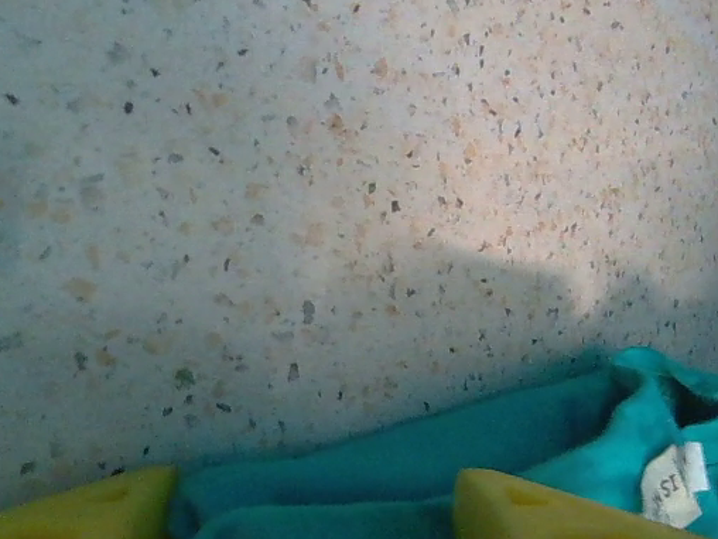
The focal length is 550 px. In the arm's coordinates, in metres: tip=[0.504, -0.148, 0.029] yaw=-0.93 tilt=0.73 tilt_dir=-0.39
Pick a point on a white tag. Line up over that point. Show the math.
White tag: at (674, 481)
Where the gripper would land: (315, 495)
Gap right in the image ~ 0.082 m
Gap up in the image ~ -0.011 m, after correcting for the viewing angle (in raw pixels, the point is above the landing spot)
Image right, in the arm's axes = (cos(yaw), sin(yaw)) = (cos(-0.93), sin(-0.93)) = (0.598, -0.802)
Image up, in the arm's axes = (-sin(yaw), cos(yaw)) = (0.802, 0.598)
Move = gap right * image right + gap up * image up = 0.082 * (0.598, -0.802) + (-0.011) * (0.802, 0.598) = (0.040, -0.072) m
Goal = tip + move = (0.504, -0.148) + (0.040, -0.072) = (0.544, -0.220) m
Length of the move = sqrt(0.040**2 + (-0.072)**2) = 0.082 m
Already lined up (within 0.02 m)? 0.082 >= 0.02, so no
